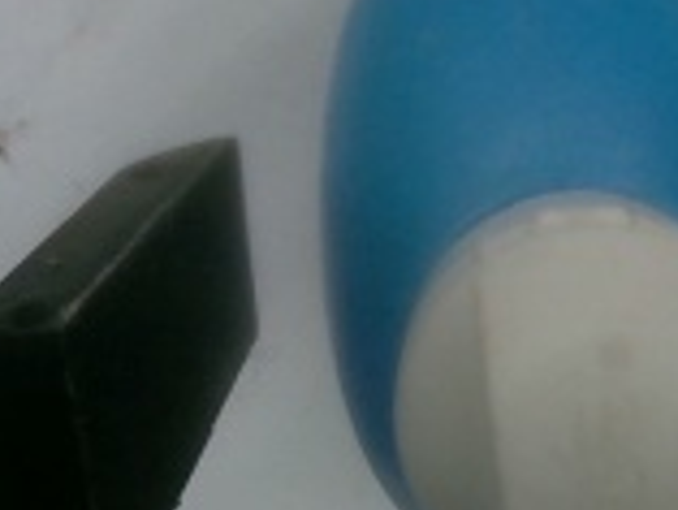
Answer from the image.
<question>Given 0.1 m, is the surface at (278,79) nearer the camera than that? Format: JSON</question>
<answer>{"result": false}</answer>
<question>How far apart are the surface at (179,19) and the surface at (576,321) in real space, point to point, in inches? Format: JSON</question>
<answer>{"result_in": 8.3}</answer>
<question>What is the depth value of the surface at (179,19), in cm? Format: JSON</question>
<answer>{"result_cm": 25.9}</answer>
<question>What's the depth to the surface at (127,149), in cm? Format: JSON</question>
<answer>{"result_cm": 26.9}</answer>
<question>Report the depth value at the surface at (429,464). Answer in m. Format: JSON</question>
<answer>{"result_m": 0.076}</answer>
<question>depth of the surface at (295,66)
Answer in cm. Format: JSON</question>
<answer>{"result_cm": 25.8}</answer>
